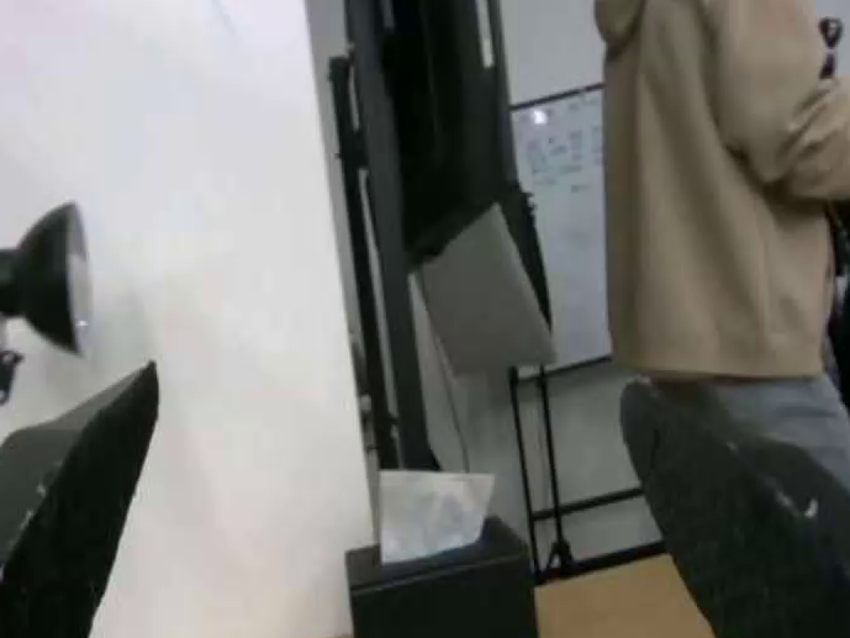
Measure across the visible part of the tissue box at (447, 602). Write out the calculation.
Physical span ≈ 19.8 cm
Edges: (353, 625), (533, 583)
Span in pixels = sqrt((533 - 353)^2 + (625 - 583)^2) = 185 px
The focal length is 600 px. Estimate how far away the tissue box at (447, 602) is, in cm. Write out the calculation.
Depth = focal length * physical span / span in pixels = 600 * 19.8 / 185 = 64.2 cm
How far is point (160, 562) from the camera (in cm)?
80.5
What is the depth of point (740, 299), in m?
1.125
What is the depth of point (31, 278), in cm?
62.2
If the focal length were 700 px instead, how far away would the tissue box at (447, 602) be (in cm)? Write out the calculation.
Depth = focal length * physical span / span in pixels = 700 * 19.8 / 185 = 74.9 cm
